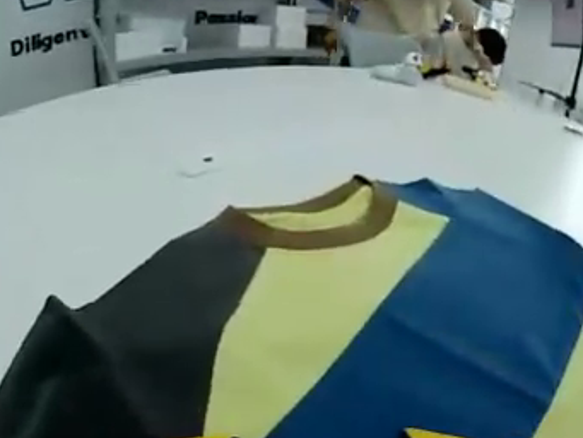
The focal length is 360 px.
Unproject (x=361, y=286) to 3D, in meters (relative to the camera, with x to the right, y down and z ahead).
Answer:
(0.038, 0.037, 0.194)

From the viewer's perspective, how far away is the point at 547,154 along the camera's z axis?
1.863 ft

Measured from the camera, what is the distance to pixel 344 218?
25.7 centimetres

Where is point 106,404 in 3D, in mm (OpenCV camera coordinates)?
(-77, 71, 120)

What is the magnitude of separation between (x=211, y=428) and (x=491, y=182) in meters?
0.393

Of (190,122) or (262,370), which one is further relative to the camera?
(190,122)

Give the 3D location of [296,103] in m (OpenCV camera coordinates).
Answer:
(0.006, -0.195, 0.591)

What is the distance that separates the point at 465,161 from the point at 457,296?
0.966 ft

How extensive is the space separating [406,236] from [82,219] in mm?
242

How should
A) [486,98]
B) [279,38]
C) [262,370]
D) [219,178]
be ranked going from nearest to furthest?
1. [262,370]
2. [219,178]
3. [486,98]
4. [279,38]

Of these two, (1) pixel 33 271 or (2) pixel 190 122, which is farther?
(2) pixel 190 122

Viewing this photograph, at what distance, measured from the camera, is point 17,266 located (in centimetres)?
20.1

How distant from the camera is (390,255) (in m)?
0.220

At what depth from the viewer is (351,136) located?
1.496 ft

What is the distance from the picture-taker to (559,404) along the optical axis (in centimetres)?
12.4

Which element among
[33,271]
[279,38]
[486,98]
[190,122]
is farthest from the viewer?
[279,38]

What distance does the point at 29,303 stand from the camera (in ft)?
0.567

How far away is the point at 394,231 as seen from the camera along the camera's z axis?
0.244m

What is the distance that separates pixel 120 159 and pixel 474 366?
0.368 meters

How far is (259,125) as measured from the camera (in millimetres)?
462

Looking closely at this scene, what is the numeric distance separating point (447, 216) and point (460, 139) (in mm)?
322

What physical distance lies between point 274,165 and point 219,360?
23.1 centimetres

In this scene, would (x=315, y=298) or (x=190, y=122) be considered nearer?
(x=315, y=298)
